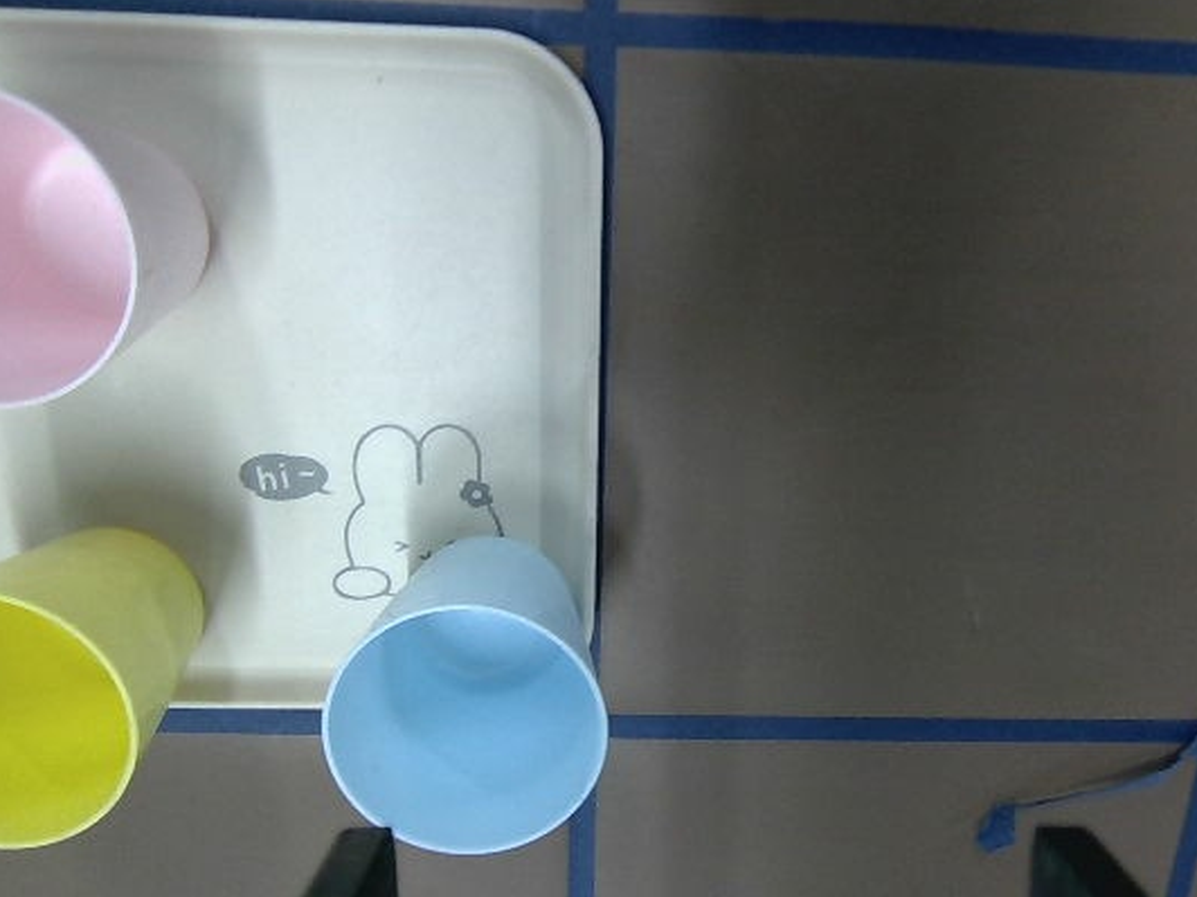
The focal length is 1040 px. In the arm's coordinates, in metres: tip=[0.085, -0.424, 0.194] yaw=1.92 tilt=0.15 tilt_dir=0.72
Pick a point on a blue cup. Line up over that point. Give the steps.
Blue cup: pixel (464, 716)
Going straight down, the gripper lands at: (649, 495)
Offset right in the picture ~ -0.065 m
Offset up in the picture ~ -0.067 m
Picture right, in the arm's axes = (cos(yaw), sin(yaw)) = (cos(1.92), sin(1.92)) = (-0.342, 0.940)
Picture up, in the arm's axes = (-sin(yaw), cos(yaw)) = (-0.940, -0.342)
Move = offset right * picture right + offset up * picture up = -0.065 * (-0.342, 0.940) + (-0.067) * (-0.940, -0.342) = (0.085, -0.038) m
New position = tip + move = (0.085, -0.424) + (0.085, -0.038) = (0.170, -0.462) m
Distance to move = sqrt(0.085**2 + (-0.038)**2) = 0.093 m
Lined up already (within 0.02 m)? 0.093 >= 0.02, so no
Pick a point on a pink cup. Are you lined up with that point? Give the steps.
Pink cup: pixel (59, 241)
Going straight down, the gripper lands at: (649, 495)
Offset right in the picture ~ -0.176 m
Offset up in the picture ~ 0.091 m
Picture right, in the arm's axes = (cos(yaw), sin(yaw)) = (cos(1.92), sin(1.92)) = (-0.342, 0.940)
Picture up, in the arm's axes = (-sin(yaw), cos(yaw)) = (-0.940, -0.342)
Move = offset right * picture right + offset up * picture up = -0.176 * (-0.342, 0.940) + 0.091 * (-0.940, -0.342) = (-0.025, -0.197) m
New position = tip + move = (0.085, -0.424) + (-0.025, -0.197) = (0.060, -0.621) m
Distance to move = sqrt((-0.025)**2 + (-0.197)**2) = 0.199 m
Lined up (within 0.02 m)? 0.199 >= 0.02, so no
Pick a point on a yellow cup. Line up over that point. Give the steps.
Yellow cup: pixel (55, 653)
Going straight down, the gripper lands at: (649, 495)
Offset right in the picture ~ -0.192 m
Offset up in the picture ~ -0.037 m
Picture right, in the arm's axes = (cos(yaw), sin(yaw)) = (cos(1.92), sin(1.92)) = (-0.342, 0.940)
Picture up, in the arm's axes = (-sin(yaw), cos(yaw)) = (-0.940, -0.342)
Move = offset right * picture right + offset up * picture up = -0.192 * (-0.342, 0.940) + (-0.037) * (-0.940, -0.342) = (0.100, -0.168) m
New position = tip + move = (0.085, -0.424) + (0.100, -0.168) = (0.185, -0.592) m
Distance to move = sqrt(0.100**2 + (-0.168)**2) = 0.196 m
Lined up already (within 0.02 m)? 0.196 >= 0.02, so no
